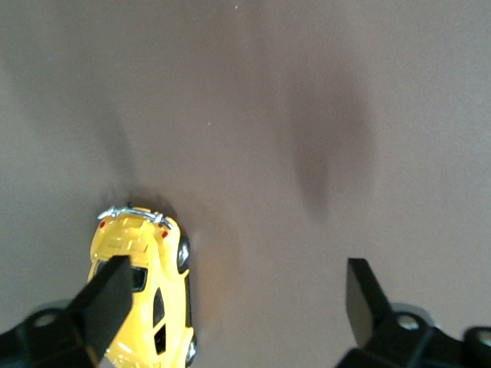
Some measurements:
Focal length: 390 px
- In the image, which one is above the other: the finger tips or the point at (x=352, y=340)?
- the finger tips
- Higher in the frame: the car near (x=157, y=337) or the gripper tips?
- the gripper tips
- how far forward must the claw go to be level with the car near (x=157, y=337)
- 1 inch
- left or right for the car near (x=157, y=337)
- left
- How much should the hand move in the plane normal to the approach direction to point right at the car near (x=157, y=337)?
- left 4.5 cm, down 5.1 cm
